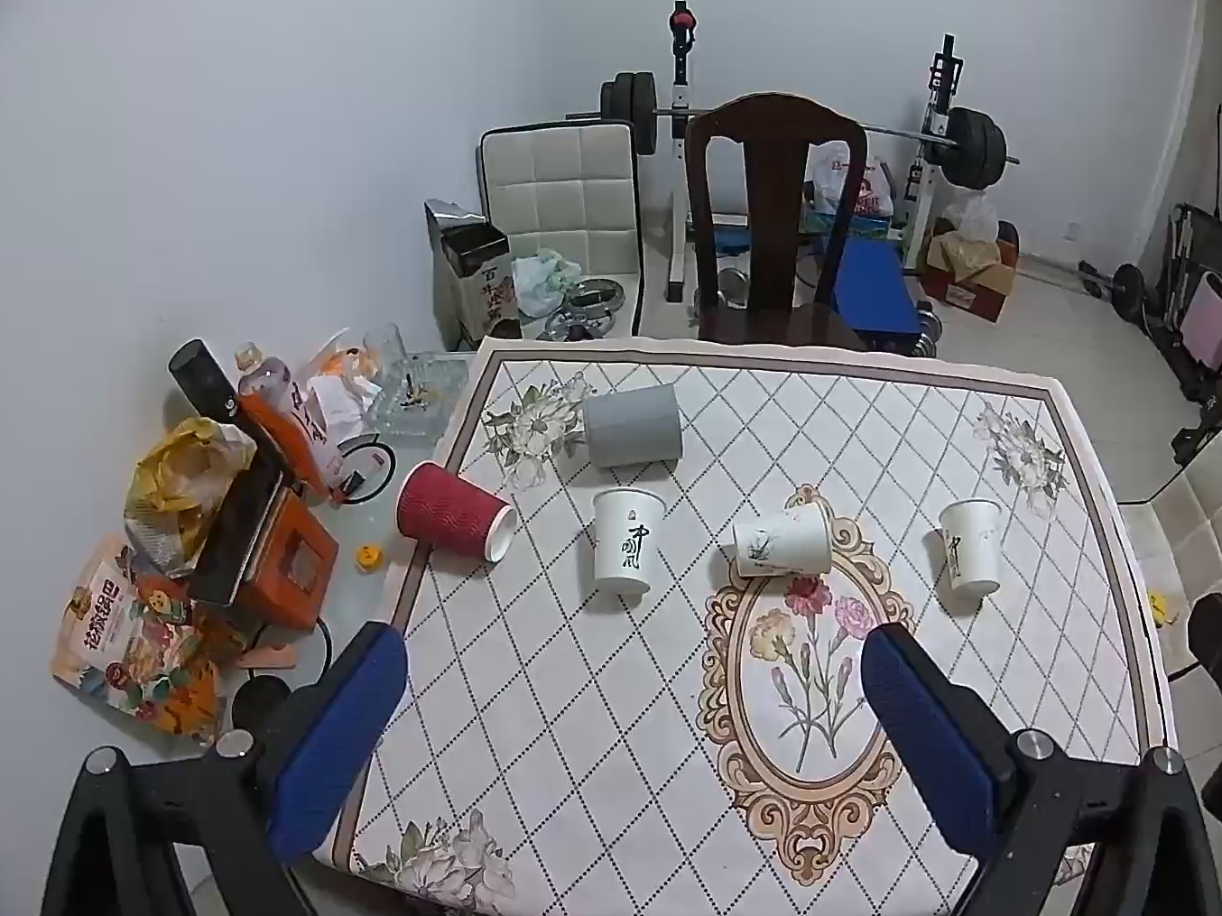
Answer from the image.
Using depth, how far is the grey cup at pixel x=634, y=426 from the patterned tablecloth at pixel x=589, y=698? 27.8 cm.
Using depth, how far is the red ribbed cup at pixel x=454, y=522 from the white cup at pixel x=782, y=545? 31.6 cm.
Using depth, how far is the orange box at pixel x=284, y=564 from the dark wooden chair at pixel x=772, y=214? 116.9 cm.
Set the gripper width for the red ribbed cup at pixel x=454, y=522: how wide is it? 7.7 cm.
Now determine: the dark wooden chair or the red ribbed cup at pixel x=454, y=522, which is farther from the camera? The dark wooden chair.
How wide does the hand have to open to take the grey cup at pixel x=634, y=426? 10.0 cm.
Is the breadth of the white cup at pixel x=782, y=545 smaller than 10 cm? True or false? True.
